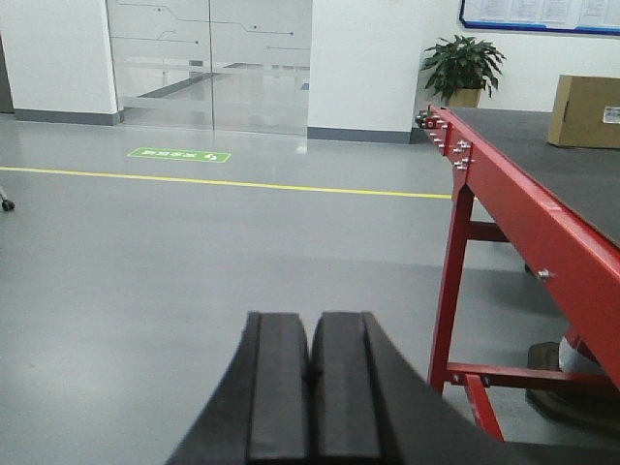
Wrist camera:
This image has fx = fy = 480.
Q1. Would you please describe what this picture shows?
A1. A dark gripper points into a bright indoor space with a grey floor, where a red-framed conveyor or table on the right holds a brown box, and a leafy plant stands near the white wall behind.

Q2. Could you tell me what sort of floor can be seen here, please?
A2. It is a smooth, grey indoor floor with a yellow line and a green marking on it.

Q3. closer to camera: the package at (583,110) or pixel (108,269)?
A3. package at (583,110)

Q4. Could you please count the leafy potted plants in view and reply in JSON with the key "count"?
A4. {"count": 1}

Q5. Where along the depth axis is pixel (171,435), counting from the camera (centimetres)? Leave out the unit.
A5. 124

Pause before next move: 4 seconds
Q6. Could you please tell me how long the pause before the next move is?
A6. 4 seconds

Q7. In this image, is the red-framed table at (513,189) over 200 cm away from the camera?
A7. no

